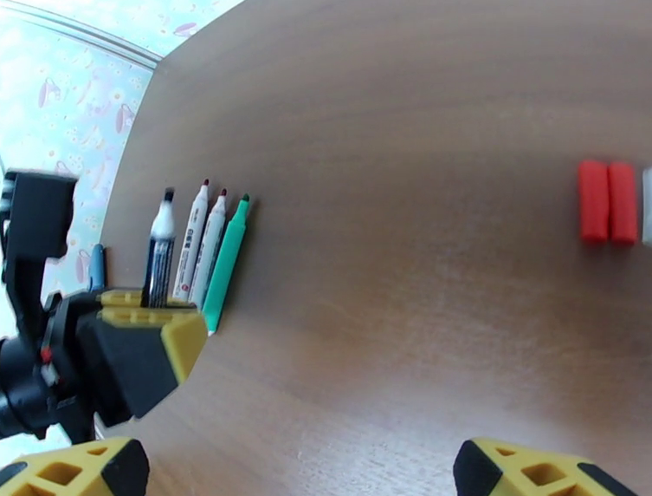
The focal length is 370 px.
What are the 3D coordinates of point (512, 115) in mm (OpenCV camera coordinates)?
(108, -78, 179)

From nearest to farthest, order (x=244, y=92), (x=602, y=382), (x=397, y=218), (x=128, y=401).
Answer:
(x=602, y=382)
(x=128, y=401)
(x=397, y=218)
(x=244, y=92)

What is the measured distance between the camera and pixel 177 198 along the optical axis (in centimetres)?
39.8

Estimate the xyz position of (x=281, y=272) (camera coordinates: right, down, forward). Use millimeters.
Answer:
(-32, 18, 264)

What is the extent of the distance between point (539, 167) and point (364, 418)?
0.17 metres

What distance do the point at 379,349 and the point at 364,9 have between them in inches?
11.23

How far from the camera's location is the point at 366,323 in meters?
0.21

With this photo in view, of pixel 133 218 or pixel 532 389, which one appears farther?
pixel 133 218

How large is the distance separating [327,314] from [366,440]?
83 millimetres

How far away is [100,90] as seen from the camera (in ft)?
1.94

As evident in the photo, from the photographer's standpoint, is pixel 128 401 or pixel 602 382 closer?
pixel 602 382

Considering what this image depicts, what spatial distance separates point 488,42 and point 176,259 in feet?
1.17

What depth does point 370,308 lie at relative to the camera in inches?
8.41

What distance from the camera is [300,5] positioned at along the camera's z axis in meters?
0.34

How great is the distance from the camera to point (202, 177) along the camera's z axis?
0.37m

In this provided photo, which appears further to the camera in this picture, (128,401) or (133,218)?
(133,218)

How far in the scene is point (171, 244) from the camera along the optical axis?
18.4 centimetres

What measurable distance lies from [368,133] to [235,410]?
23.1 cm

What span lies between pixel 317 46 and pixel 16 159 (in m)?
0.60

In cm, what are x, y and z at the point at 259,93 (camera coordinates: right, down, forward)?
(-6.6, -15.7, 34.0)

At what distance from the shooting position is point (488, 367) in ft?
0.53

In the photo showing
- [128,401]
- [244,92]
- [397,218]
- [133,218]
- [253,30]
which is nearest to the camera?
[128,401]

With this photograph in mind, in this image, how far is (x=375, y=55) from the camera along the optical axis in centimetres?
25.5
